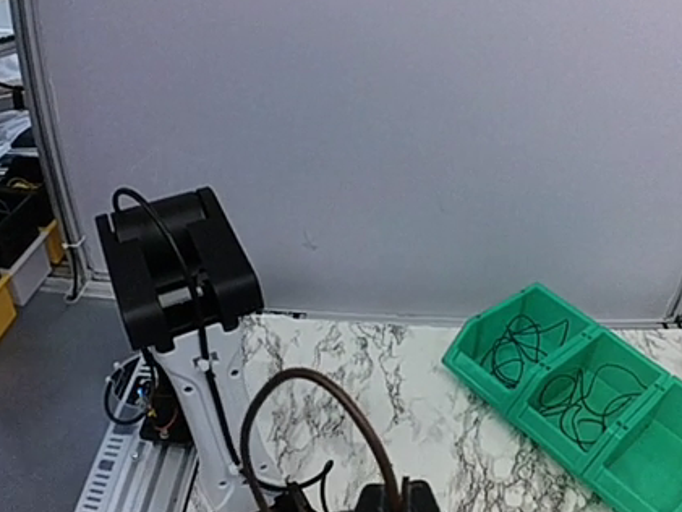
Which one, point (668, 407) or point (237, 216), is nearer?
point (668, 407)

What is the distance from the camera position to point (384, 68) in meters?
0.681

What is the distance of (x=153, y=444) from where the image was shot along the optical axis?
63.7 centimetres

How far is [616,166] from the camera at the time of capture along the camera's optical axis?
72.1 centimetres

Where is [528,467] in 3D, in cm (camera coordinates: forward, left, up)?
(60.7, -21.8, -25.4)

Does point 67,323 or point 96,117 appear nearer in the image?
point 96,117

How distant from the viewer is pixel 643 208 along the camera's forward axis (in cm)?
75.3

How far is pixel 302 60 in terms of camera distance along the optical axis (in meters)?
0.685

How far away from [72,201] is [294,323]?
0.413 m

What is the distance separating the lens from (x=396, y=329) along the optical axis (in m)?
0.812

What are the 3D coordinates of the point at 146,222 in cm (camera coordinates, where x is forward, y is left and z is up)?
(37.2, 13.5, 2.2)

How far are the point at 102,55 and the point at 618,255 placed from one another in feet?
2.708

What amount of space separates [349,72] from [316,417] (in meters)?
0.437

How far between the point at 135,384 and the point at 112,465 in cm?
13.3

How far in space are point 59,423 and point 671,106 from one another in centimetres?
93.0

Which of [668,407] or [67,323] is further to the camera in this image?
[67,323]

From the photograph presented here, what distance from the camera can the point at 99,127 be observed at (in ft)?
2.498

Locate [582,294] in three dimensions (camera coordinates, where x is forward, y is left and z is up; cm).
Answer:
(85.3, -39.2, -6.6)

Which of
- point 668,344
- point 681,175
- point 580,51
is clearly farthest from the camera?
point 668,344

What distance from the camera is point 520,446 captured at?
63.3cm

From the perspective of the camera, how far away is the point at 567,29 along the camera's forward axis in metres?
0.622

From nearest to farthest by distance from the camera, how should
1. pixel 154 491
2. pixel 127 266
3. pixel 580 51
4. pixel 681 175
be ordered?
pixel 127 266
pixel 154 491
pixel 580 51
pixel 681 175

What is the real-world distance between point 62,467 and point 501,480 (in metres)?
0.525
